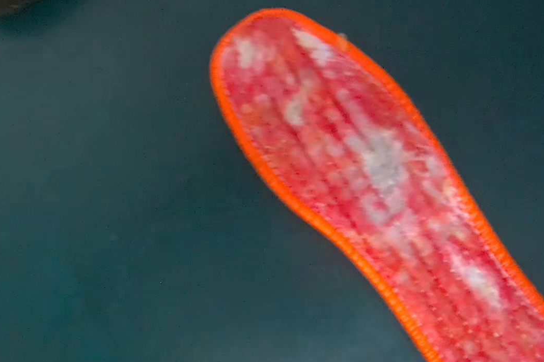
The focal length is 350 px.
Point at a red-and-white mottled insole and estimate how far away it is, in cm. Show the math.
Location: (331, 131)
Endpoints: (369, 279), (469, 194)
Size in pixels = √((469 - 369)² + (279 - 194)²) = 131 px
Physical size ≈ 5.9 cm
Depth = focal length · physical size / size in pixels = 350 · 5.9 / 131 = 15.8 cm
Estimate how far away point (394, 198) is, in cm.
16.6
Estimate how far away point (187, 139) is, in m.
0.19
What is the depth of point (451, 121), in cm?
17.1
